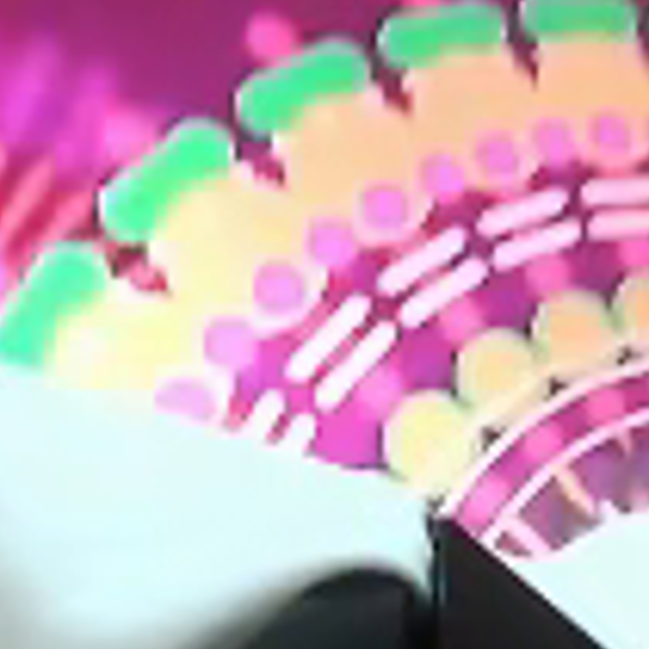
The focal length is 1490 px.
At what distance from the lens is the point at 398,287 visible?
0.498 metres

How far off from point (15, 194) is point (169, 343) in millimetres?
65

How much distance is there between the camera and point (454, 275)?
1.660 feet

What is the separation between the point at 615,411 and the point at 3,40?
23.9 cm

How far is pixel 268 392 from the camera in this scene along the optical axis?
1.562 feet

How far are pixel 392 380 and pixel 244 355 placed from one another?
2.02 inches

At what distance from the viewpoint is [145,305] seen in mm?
468

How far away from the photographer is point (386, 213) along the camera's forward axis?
0.502m

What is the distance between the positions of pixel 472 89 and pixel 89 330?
163 millimetres

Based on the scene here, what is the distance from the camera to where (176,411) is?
0.465 metres

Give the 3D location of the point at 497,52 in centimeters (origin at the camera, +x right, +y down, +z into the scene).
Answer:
(6.2, -9.8, 52.9)

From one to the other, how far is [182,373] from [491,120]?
14.6cm

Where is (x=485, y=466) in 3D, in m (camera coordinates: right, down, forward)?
(0.054, 0.048, 0.496)

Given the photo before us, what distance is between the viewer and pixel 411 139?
1.675 feet

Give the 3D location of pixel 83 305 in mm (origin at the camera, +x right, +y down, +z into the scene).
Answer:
(-74, -6, 461)

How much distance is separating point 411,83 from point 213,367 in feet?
0.410

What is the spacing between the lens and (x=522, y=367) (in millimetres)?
508

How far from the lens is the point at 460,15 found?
527 mm
